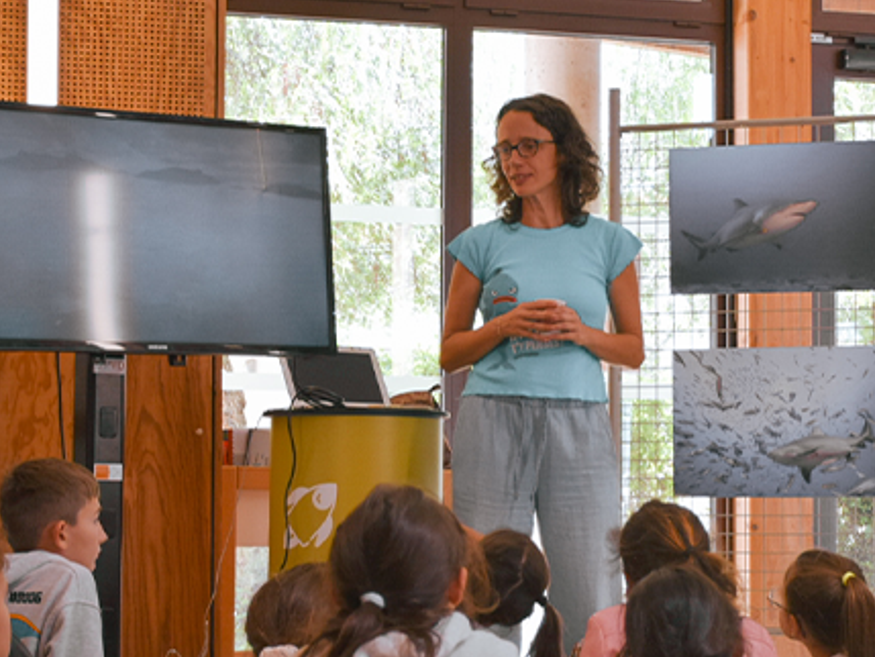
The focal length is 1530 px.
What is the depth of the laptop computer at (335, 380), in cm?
441.0
